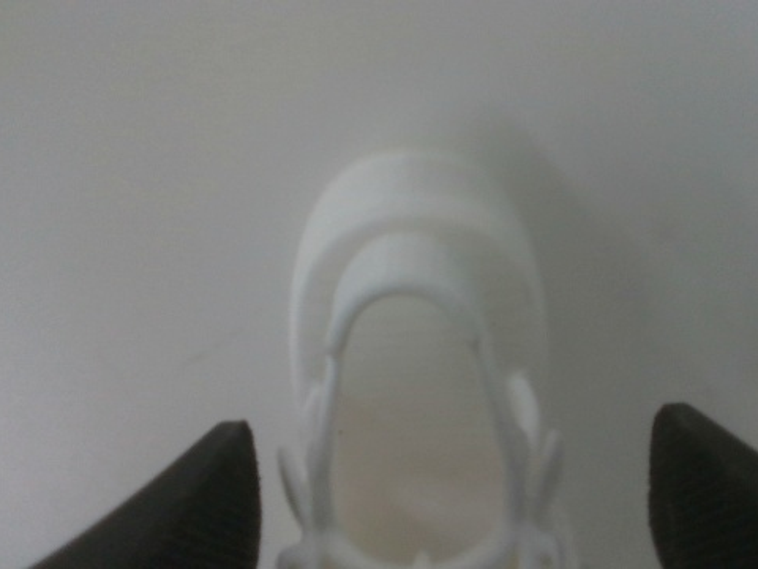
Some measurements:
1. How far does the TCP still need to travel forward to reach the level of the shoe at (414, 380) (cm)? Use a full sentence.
The gripper's remaining advance to be level with the shoe at (414, 380) is 4.6 centimeters.
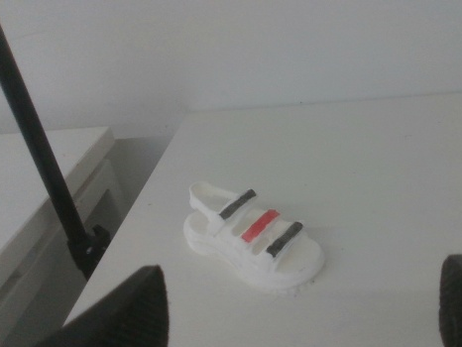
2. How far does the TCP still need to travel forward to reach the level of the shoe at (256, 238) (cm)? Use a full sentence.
The gripper's remaining advance to be level with the shoe at (256, 238) is 20.0 centimeters.
